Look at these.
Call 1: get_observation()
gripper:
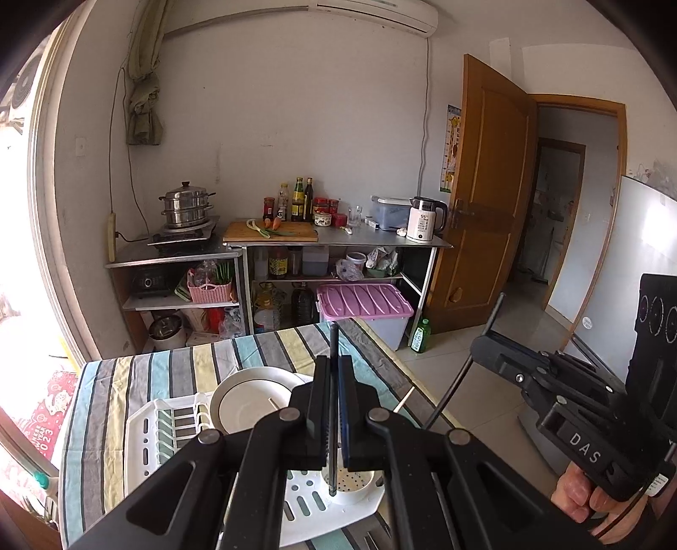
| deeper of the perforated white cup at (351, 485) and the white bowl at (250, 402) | the white bowl |
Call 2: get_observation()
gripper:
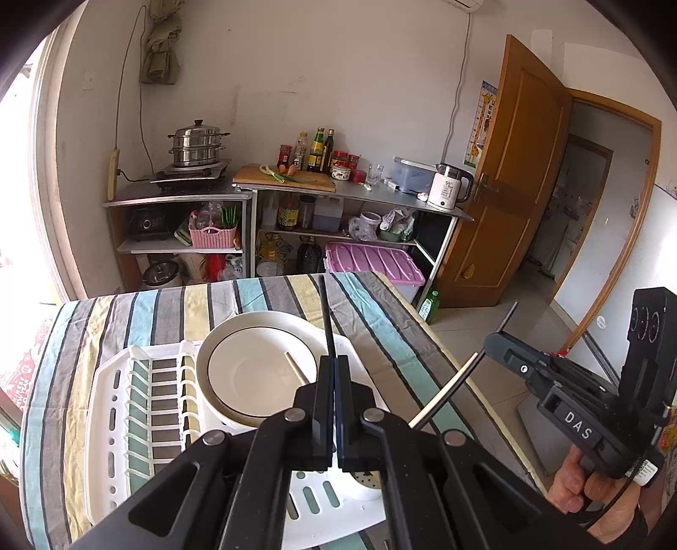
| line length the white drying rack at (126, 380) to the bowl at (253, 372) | 0.2 metres |
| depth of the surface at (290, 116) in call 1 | 1.2 metres |
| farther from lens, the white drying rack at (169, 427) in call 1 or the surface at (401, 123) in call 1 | the surface at (401, 123) in call 1 |
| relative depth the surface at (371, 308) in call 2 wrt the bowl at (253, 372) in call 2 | 0.2 metres |
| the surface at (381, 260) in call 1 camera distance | 1.7 metres |
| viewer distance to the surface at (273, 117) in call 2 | 1.1 metres |
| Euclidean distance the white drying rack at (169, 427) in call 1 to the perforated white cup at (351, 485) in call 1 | 0.3 metres |
